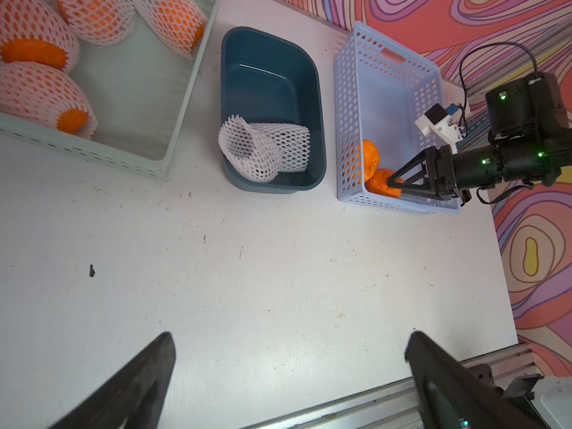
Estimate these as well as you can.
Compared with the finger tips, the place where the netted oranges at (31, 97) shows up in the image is higher.
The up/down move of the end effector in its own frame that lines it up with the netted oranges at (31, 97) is 8 centimetres up.
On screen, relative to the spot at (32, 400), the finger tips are higher.
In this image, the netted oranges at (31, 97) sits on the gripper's left.
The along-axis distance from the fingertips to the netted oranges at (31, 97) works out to 19 centimetres.
